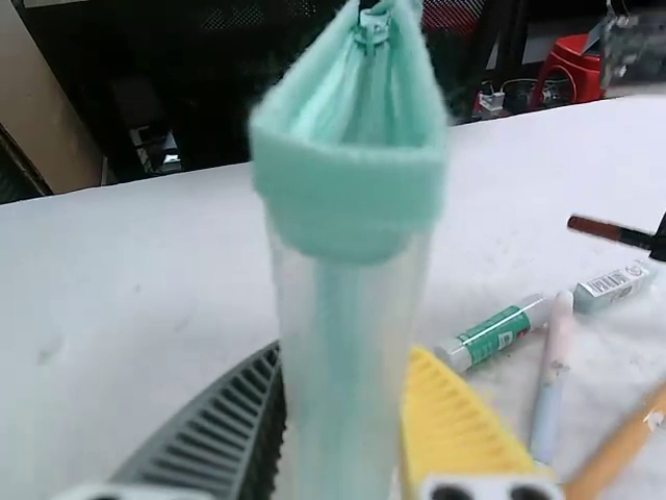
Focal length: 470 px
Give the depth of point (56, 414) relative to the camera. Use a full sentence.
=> The z-distance from the camera to point (56, 414) is 275 mm.
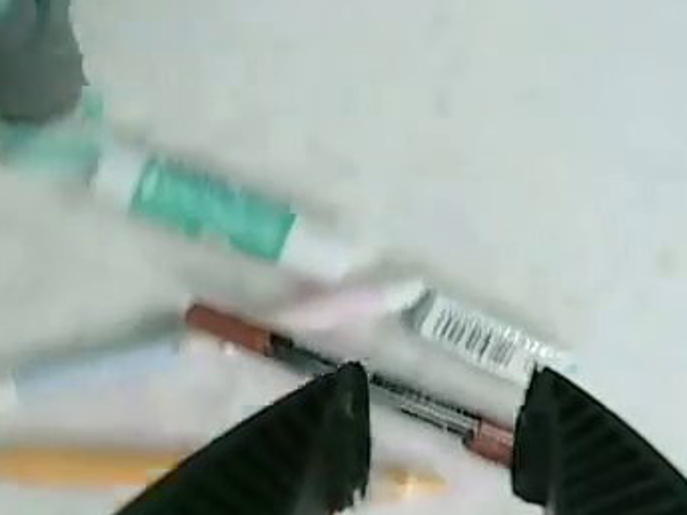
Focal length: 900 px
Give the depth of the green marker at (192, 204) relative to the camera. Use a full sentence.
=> The z-distance from the camera to the green marker at (192, 204) is 290 mm.
